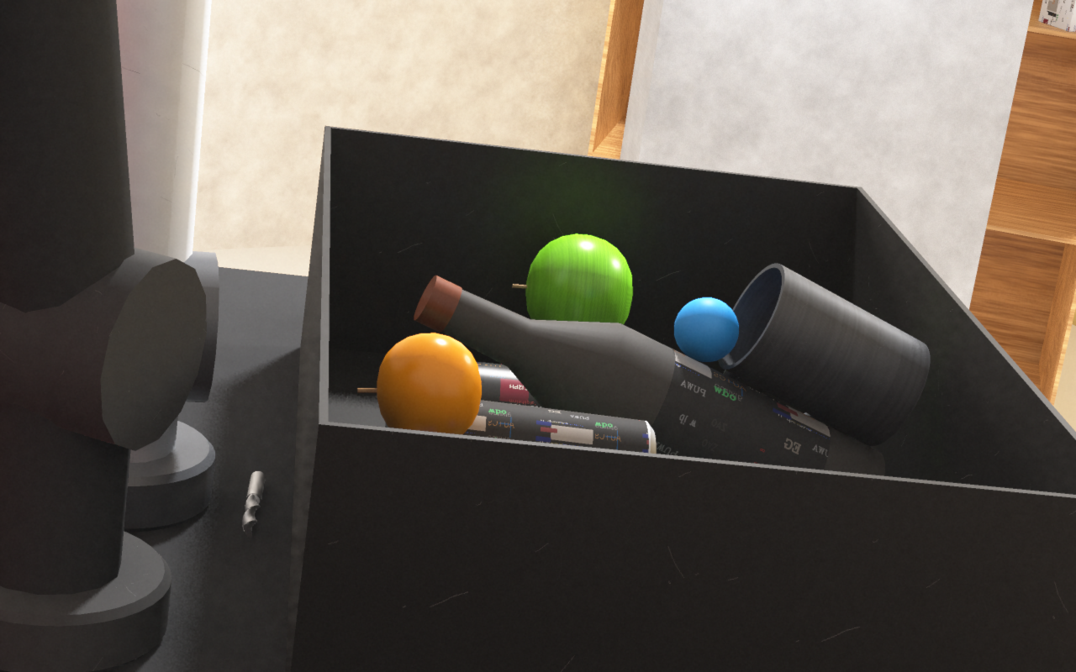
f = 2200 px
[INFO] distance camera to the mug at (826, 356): 4 feet.
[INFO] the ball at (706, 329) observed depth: 4 feet.
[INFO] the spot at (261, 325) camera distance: 5 feet.
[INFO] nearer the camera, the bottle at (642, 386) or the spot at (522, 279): The bottle at (642, 386).
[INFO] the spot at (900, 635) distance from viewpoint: 4 feet.
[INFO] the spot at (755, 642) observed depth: 4 feet.
